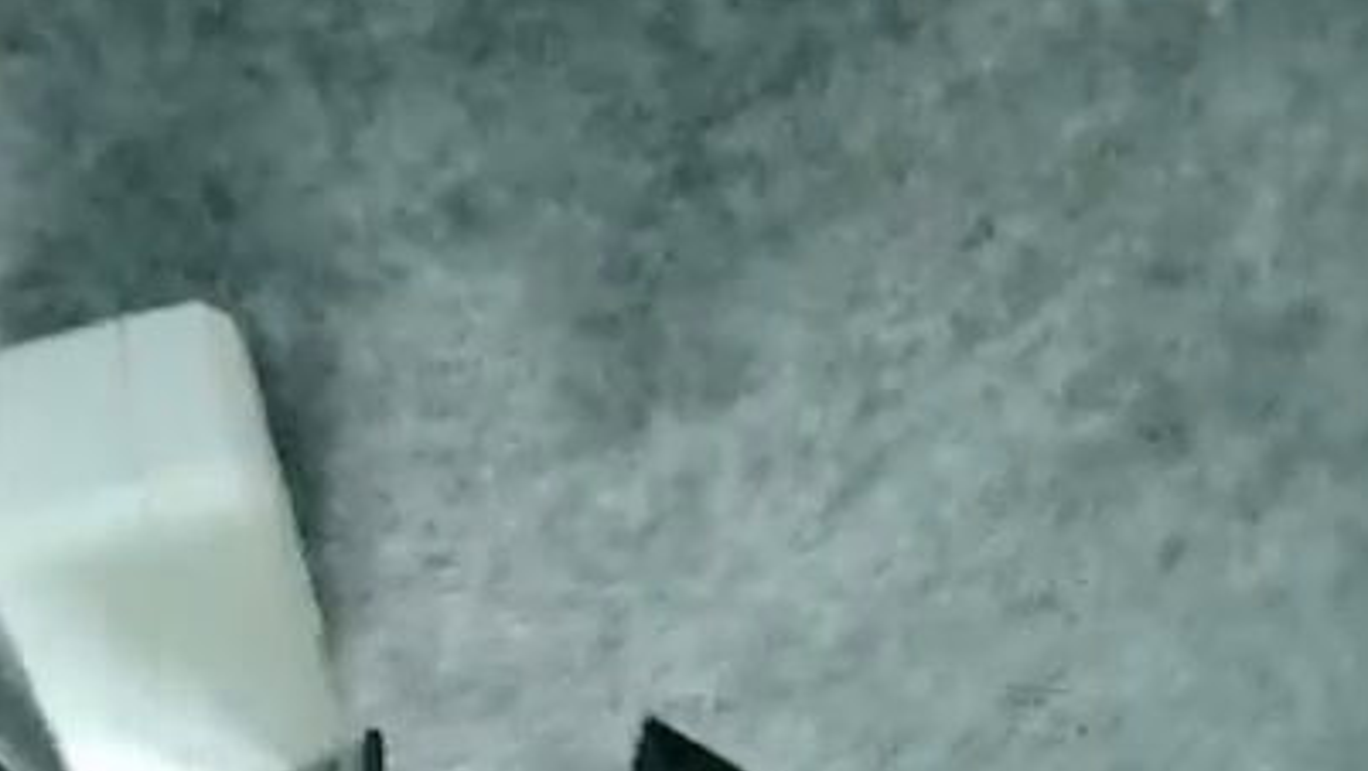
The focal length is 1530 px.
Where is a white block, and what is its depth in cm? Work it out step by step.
Pixel: (148, 574)
Opposite edges: (0, 629), (303, 547)
Apparent size = √((303 − 0)² + (629 − 547)²) = 314 px
Actual size ≈ 2.2 cm
Distance = focal length × actual size / apparent size = 1530 × 2.2 / 314 = 10.7 cm
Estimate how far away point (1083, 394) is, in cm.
15.7
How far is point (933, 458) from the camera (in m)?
0.16
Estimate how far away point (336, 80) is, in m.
0.13
